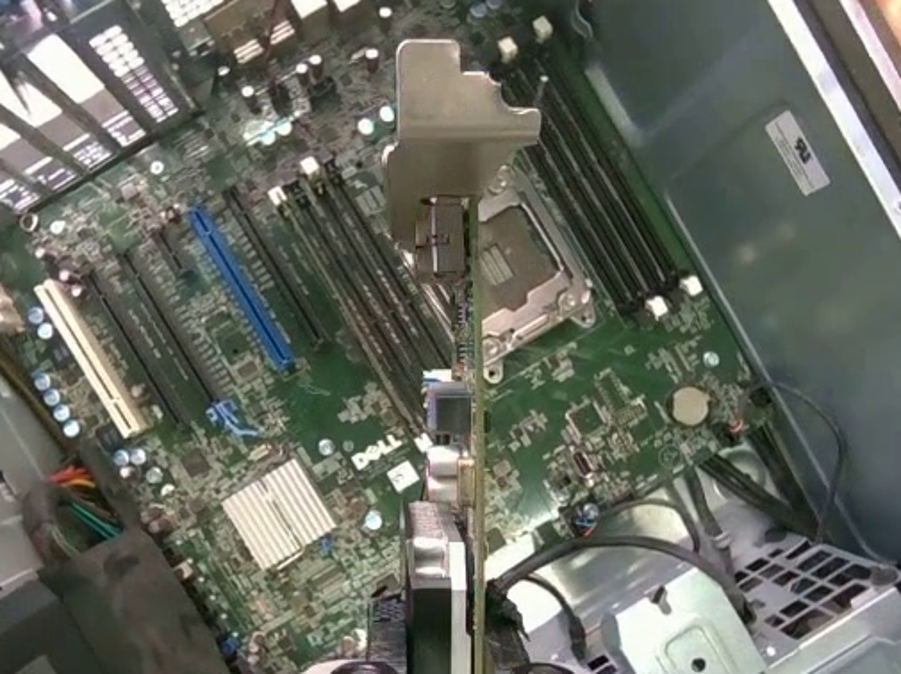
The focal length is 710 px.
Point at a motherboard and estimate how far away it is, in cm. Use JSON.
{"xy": [232, 332], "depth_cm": 35.7}
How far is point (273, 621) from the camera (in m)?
0.362
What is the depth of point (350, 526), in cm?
36.2
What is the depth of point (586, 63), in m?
0.356
